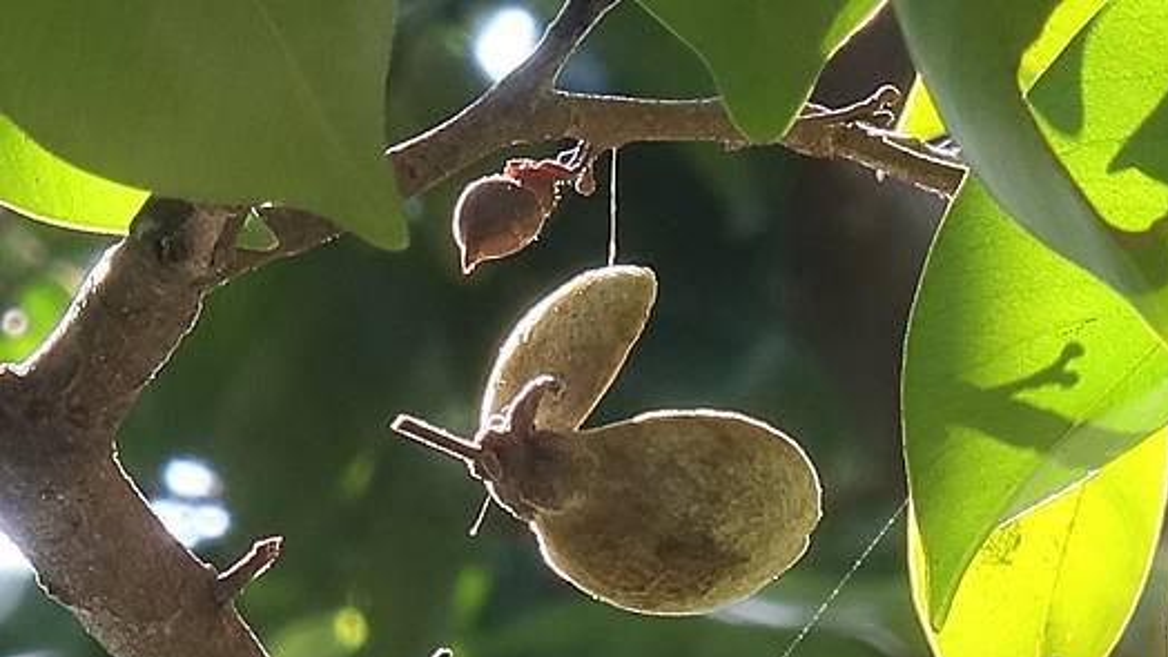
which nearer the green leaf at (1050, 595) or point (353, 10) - point (353, 10)
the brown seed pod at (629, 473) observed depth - 35.3 centimetres
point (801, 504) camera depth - 36.1 centimetres
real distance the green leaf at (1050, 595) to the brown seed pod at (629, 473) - 7.6 centimetres
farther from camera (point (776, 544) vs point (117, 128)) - point (776, 544)
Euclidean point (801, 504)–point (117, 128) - 9.6 centimetres
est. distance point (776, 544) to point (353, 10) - 8.7 centimetres
